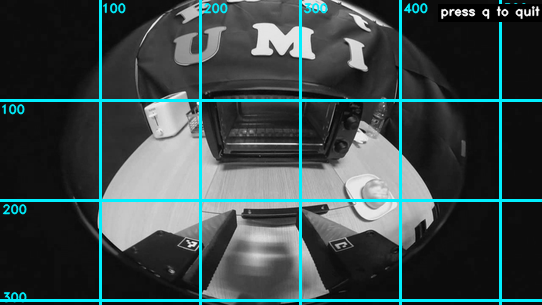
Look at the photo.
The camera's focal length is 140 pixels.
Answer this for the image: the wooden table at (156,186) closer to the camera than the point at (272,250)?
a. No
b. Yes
a. No

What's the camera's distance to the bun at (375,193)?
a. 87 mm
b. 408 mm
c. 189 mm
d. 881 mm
c. 189 mm

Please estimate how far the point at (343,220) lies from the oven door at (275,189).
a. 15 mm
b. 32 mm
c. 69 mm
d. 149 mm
d. 149 mm

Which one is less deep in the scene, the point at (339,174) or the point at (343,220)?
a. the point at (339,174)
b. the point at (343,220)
b. the point at (343,220)

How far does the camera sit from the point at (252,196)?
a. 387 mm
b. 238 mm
b. 238 mm

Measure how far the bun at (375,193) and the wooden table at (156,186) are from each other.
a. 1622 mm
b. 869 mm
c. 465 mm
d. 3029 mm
c. 465 mm

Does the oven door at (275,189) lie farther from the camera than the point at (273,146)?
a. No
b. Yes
a. No

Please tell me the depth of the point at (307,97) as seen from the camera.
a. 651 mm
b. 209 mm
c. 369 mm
b. 209 mm

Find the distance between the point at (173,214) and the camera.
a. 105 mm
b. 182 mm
b. 182 mm

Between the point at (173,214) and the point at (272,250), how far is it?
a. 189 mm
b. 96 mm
a. 189 mm

